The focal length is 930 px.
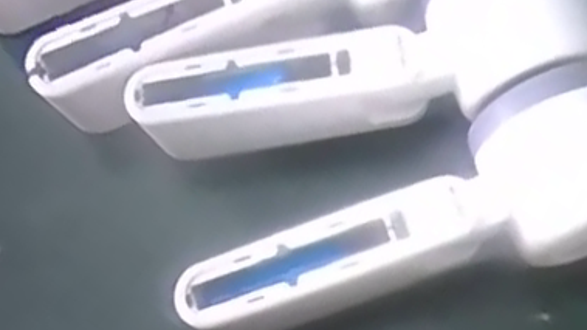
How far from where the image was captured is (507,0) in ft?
1.028

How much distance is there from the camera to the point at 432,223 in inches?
11.86

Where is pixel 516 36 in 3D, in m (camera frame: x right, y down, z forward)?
(0.076, -0.044, 0.316)

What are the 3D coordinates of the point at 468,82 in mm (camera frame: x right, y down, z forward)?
(61, -29, 324)

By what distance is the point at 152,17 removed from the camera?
1.136 ft

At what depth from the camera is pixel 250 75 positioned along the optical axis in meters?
0.335

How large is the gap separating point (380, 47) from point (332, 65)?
0.018 metres

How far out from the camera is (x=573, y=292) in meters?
0.323

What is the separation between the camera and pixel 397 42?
0.325 meters

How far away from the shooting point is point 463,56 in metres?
0.323

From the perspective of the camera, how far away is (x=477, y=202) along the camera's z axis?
0.304 meters

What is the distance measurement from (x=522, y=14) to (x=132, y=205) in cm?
16.9

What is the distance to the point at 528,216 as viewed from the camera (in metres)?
0.298

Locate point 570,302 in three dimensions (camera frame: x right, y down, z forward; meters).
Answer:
(0.100, 0.050, 0.324)
